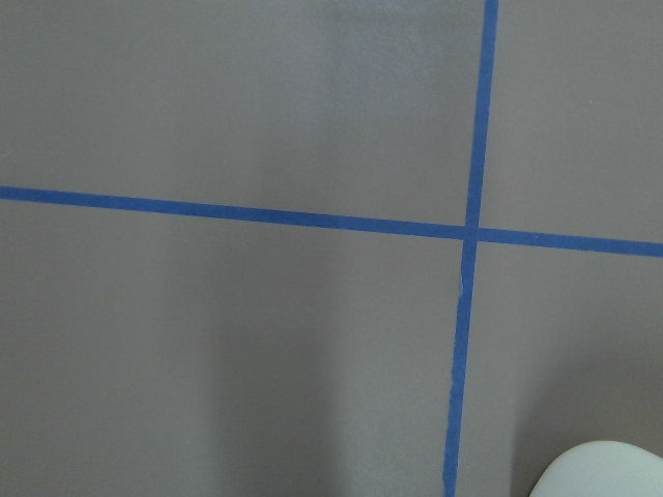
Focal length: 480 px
| point column 27, row 149 depth (from camera) (cm) | 37.2 |
| distance from point column 214, row 37 to point column 152, row 255 (cm) | 17.3 |
| point column 563, row 253 depth from viewpoint (cm) | 34.8 |
